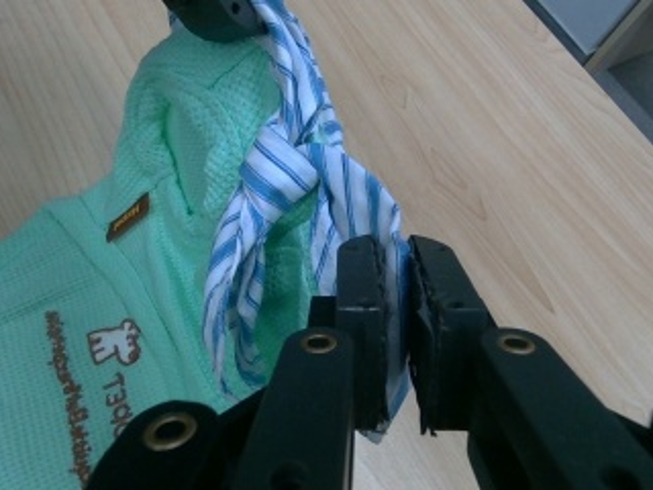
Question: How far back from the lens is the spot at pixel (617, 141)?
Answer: 33.5 centimeters.

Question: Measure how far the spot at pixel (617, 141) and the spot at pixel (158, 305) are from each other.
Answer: 35.0 centimeters.

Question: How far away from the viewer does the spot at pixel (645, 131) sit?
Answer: 114.4 centimeters.

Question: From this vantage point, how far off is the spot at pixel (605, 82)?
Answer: 120.2 centimeters.

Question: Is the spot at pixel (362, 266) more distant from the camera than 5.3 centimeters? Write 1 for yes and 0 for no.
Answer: 1

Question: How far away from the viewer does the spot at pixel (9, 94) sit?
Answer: 26.3 centimeters.

